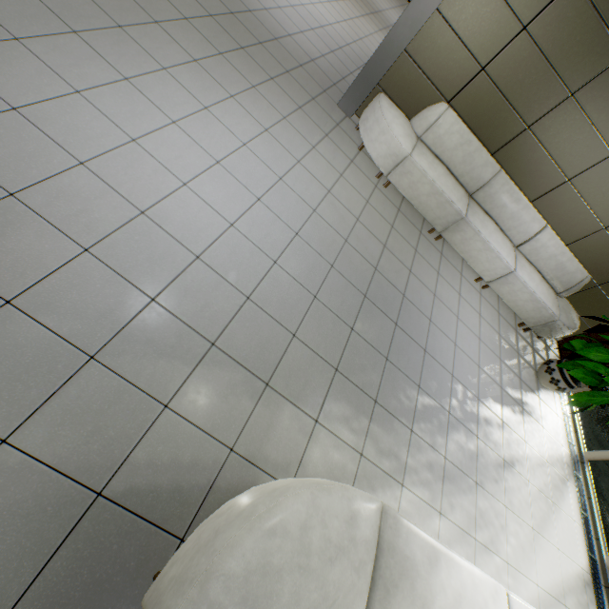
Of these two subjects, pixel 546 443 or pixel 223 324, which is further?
pixel 546 443

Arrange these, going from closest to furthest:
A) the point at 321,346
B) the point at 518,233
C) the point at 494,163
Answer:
the point at 321,346
the point at 494,163
the point at 518,233

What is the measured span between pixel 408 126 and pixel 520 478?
15.9ft

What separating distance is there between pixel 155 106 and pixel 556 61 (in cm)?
461

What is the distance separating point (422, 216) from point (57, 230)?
15.7 ft

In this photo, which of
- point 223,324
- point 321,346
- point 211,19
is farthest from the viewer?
point 211,19

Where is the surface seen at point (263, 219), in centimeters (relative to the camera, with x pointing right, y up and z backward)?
(-40, 82, -294)

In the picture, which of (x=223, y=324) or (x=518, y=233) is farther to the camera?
(x=518, y=233)

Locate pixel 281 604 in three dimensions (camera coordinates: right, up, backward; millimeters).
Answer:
(-94, -1212, -1229)

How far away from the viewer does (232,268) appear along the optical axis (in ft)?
8.26

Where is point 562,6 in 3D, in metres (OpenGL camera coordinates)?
(2.86, 3.30, -3.37)

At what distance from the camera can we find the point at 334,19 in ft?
21.2

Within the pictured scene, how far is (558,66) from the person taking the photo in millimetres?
3686

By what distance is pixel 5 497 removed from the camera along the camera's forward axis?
4.46ft

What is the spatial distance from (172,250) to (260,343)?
3.16 feet

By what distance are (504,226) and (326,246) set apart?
11.3ft

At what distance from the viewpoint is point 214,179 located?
110 inches

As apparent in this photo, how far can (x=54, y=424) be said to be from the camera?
1.54 meters

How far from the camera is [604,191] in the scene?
170 inches

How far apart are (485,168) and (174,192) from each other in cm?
443

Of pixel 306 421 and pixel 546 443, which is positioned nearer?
pixel 306 421

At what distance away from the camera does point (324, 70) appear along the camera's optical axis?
16.8 ft

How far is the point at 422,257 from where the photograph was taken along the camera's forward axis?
443 centimetres
